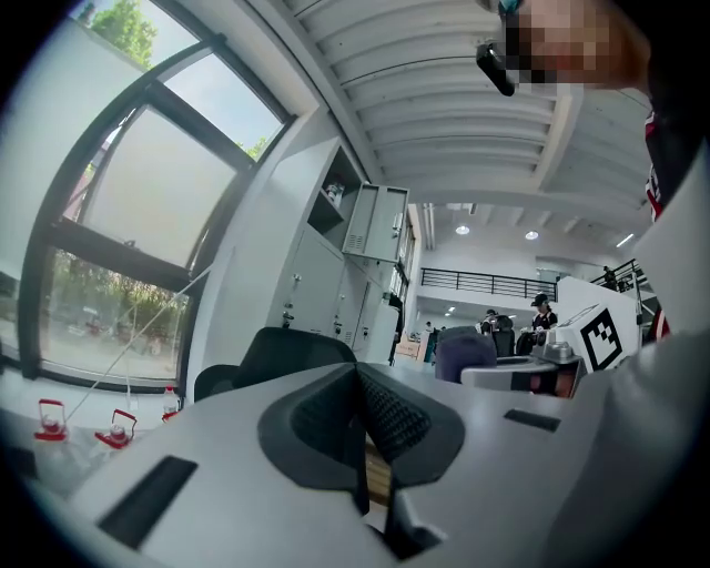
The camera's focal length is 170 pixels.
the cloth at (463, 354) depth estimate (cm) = 16.8
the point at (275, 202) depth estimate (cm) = 63.7
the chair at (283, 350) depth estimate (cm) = 41.4
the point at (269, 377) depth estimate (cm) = 36.3
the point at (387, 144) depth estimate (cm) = 157.1
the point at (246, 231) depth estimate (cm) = 68.5
